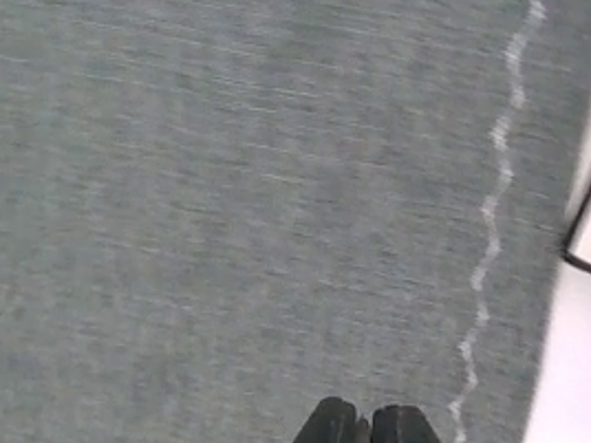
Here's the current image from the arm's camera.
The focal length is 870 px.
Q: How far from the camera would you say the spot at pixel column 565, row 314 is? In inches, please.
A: about 10.0 in
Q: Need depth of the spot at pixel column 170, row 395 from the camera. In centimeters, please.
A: about 30.0 cm
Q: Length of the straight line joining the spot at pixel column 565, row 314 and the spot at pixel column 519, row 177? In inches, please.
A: about 1.8 in
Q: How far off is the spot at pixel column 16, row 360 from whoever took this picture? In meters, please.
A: about 0.313 m
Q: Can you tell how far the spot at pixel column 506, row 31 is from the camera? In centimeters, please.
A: about 23.8 cm
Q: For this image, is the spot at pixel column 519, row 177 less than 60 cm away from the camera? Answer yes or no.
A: yes
